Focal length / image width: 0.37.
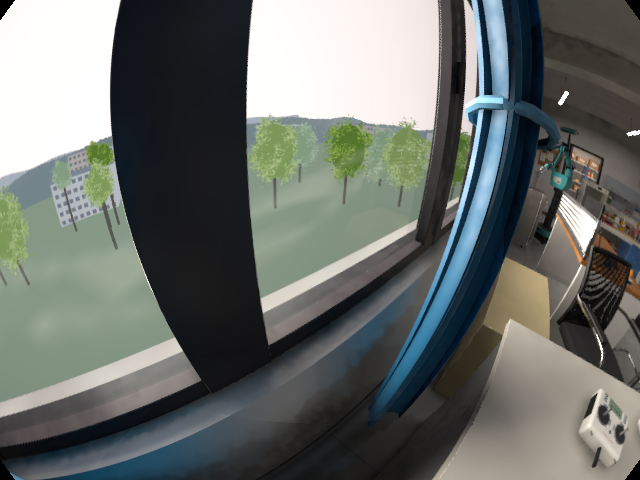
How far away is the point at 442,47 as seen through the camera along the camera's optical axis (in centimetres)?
40.5

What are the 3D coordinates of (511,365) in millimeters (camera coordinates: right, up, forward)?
(446, -292, 358)

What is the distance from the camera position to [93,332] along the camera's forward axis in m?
9.079

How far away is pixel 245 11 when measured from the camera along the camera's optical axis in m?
0.129

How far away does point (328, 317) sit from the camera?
431mm

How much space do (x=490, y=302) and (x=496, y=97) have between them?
3.223 feet

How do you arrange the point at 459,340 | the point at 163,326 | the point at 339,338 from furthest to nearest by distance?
the point at 163,326, the point at 339,338, the point at 459,340

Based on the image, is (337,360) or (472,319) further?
(337,360)

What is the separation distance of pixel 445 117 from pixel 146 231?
655mm

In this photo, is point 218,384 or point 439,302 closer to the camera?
point 439,302

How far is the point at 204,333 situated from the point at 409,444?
0.987m

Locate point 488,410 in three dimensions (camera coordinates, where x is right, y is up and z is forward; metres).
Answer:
(0.324, -0.328, 0.280)

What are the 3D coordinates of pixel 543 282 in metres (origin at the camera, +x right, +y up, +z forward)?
(1.319, -0.251, 0.914)

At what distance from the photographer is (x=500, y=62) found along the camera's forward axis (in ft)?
0.408

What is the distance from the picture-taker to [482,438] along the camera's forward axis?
23.3 centimetres

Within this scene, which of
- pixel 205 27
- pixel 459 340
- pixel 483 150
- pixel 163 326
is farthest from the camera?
pixel 163 326

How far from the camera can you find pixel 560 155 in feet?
6.571

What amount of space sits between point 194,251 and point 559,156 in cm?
432.9

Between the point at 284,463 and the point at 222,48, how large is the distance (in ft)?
3.717

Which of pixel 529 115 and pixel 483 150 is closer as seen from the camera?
pixel 529 115

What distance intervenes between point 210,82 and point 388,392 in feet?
1.574

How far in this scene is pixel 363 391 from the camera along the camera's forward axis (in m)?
0.794

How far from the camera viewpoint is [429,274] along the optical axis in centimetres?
67.8
